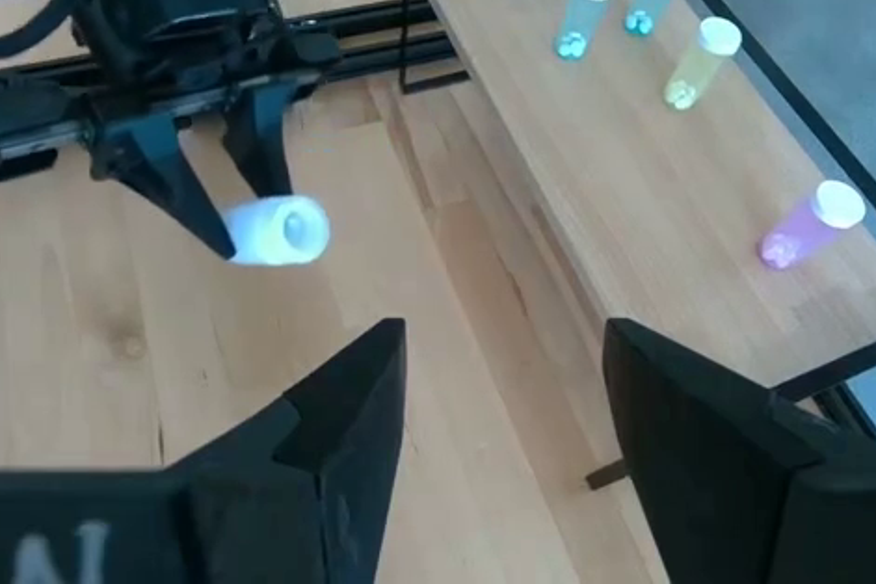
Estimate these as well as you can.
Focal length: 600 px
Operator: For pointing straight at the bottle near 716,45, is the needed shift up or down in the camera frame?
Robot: up
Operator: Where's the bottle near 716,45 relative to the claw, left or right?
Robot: right
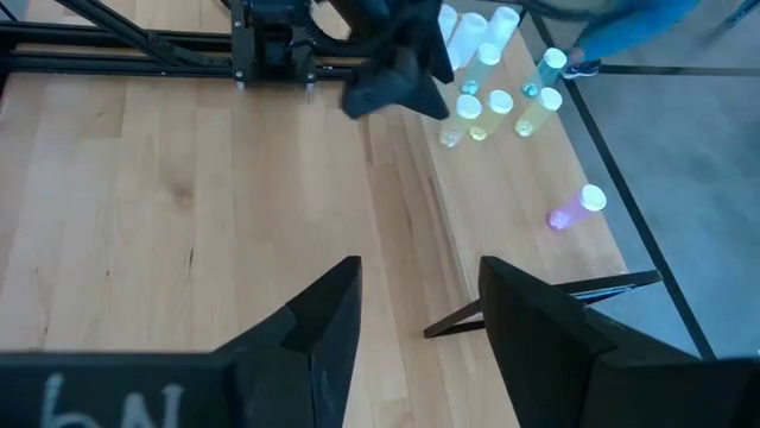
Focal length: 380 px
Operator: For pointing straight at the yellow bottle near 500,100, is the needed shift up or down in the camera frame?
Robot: up
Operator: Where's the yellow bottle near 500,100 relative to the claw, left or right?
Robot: right
